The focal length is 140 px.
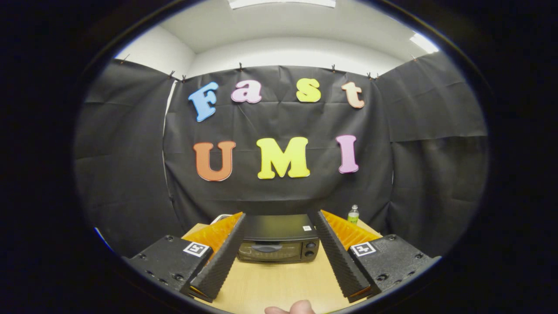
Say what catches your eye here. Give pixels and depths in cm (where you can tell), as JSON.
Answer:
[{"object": "oven", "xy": [279, 244], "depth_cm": 41.5}, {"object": "table", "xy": [279, 283]}]

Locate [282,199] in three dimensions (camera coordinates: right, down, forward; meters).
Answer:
(-0.002, 0.309, 0.901)

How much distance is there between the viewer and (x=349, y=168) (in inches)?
36.61

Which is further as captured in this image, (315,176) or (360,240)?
(315,176)

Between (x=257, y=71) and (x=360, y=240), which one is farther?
(x=257, y=71)

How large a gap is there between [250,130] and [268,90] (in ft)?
1.23

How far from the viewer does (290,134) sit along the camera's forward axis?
92.2 centimetres

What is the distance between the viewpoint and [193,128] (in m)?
0.86

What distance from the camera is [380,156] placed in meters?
0.94

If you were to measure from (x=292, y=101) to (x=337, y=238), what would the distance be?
999 mm

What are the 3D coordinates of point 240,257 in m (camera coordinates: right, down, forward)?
(-0.171, 0.456, 0.410)

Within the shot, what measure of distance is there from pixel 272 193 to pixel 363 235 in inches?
33.58

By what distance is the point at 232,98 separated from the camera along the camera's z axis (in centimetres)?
88.9

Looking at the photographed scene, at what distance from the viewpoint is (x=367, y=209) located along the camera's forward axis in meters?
0.93

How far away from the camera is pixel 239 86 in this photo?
2.931 feet

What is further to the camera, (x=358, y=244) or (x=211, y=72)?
(x=211, y=72)

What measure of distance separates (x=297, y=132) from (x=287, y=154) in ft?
0.60

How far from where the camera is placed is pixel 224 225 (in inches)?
4.18
